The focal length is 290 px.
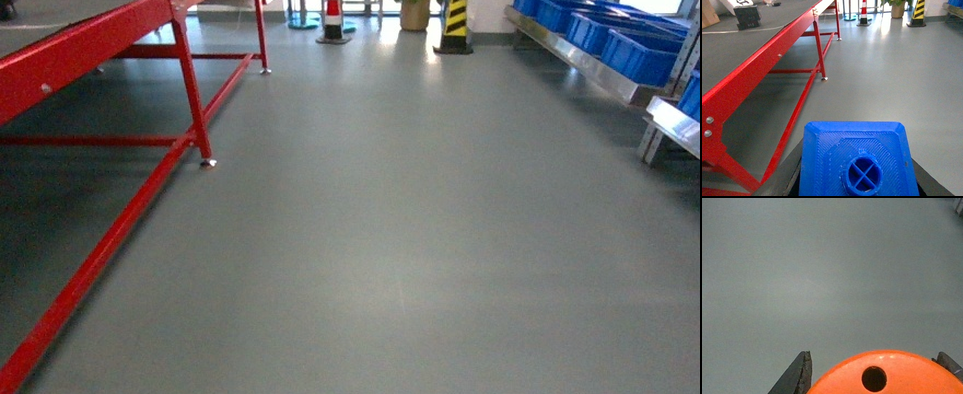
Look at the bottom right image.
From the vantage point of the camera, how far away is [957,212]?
2.091 m

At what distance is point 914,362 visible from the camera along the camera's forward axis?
0.225 feet

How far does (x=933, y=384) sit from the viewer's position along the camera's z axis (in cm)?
7.5

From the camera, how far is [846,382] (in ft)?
0.219

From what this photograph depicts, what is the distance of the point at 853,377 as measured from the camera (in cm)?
6.7

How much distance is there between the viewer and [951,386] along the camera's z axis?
0.072 m

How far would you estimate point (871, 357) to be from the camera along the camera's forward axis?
7.0cm

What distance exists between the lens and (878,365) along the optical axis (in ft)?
0.225
